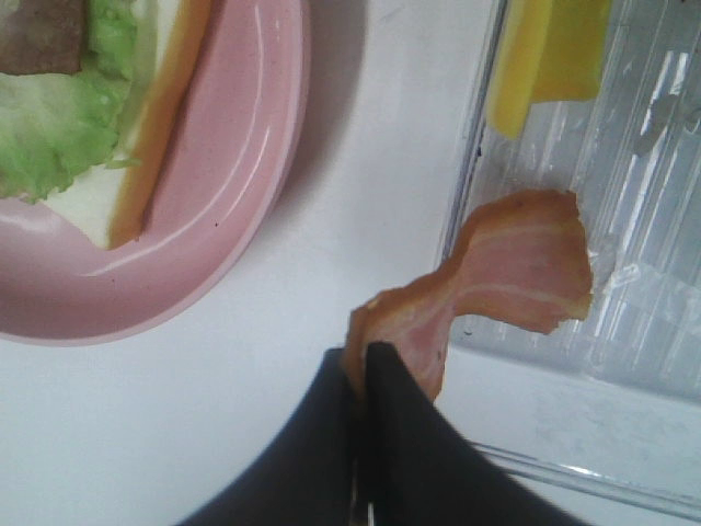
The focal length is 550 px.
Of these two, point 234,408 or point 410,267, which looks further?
point 234,408

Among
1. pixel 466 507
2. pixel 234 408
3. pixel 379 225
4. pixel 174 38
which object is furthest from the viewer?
pixel 234 408

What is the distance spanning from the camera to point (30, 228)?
0.211 metres

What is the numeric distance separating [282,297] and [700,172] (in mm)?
142

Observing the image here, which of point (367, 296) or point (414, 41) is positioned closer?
point (414, 41)

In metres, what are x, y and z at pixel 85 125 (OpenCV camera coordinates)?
(-0.081, -0.036, 0.170)

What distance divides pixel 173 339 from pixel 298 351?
5.2cm

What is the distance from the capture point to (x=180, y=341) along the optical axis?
0.724 ft

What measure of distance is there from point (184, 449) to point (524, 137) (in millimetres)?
186

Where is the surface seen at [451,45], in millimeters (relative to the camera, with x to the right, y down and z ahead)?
(31, -60, 168)

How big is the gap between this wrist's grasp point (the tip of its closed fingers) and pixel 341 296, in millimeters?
81

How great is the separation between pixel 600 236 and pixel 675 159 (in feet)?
0.099

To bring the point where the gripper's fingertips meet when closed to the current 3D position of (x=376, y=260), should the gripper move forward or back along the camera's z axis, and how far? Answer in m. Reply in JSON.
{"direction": "forward", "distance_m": 0.073}

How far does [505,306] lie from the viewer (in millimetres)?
180

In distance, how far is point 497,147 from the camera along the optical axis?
17.3 cm

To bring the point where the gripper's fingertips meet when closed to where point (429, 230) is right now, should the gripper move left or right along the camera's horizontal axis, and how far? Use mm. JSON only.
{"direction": "right", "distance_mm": 27}

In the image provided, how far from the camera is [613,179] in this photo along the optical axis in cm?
16.9

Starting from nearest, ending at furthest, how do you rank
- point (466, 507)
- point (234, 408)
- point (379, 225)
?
point (466, 507) → point (379, 225) → point (234, 408)

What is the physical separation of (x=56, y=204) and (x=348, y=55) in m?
0.109

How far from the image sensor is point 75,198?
0.183 metres

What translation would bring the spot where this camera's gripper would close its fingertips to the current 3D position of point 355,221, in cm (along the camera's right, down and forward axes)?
(0.1, -3.9, 7.1)

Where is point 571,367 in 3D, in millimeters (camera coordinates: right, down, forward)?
(76, 43, 190)

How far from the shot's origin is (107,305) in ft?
0.658

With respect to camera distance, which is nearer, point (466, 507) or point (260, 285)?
point (466, 507)

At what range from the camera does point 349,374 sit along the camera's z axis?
10.2 centimetres

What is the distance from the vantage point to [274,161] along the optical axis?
15.9 cm

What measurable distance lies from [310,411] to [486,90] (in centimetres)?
11.9
